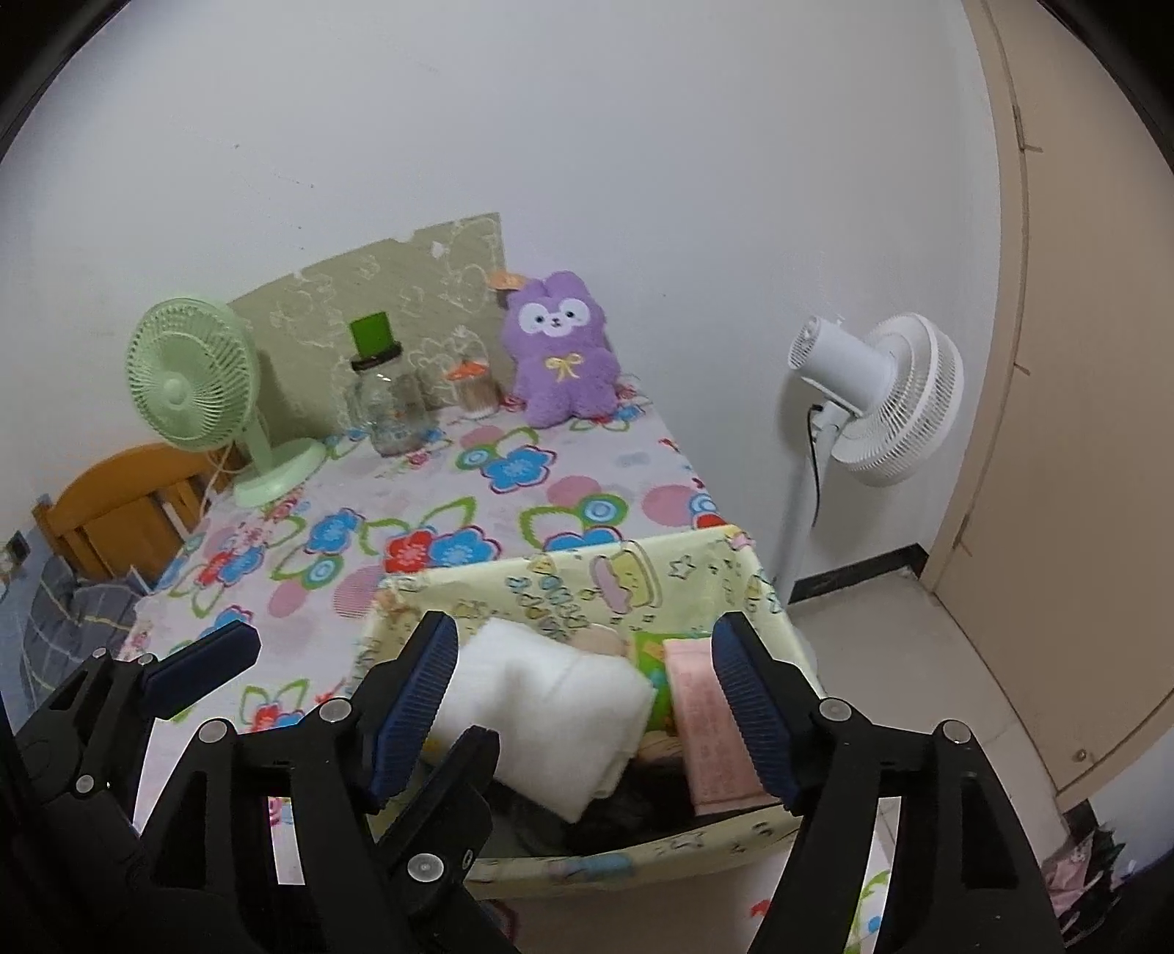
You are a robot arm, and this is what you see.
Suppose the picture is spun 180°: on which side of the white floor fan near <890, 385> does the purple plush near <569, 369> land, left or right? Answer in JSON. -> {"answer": "right"}
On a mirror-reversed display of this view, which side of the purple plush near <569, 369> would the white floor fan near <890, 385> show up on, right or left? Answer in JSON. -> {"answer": "left"}
